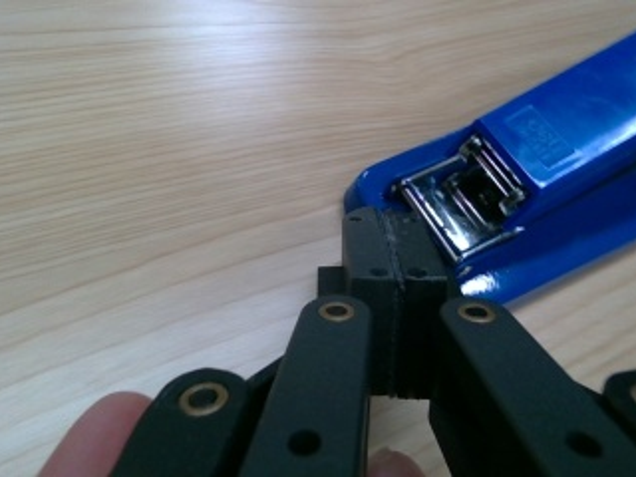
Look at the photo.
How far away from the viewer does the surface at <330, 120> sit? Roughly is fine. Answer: Roughly 137 mm
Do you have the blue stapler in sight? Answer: Yes
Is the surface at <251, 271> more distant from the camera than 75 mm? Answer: Yes
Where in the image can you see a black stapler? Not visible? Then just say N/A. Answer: N/A
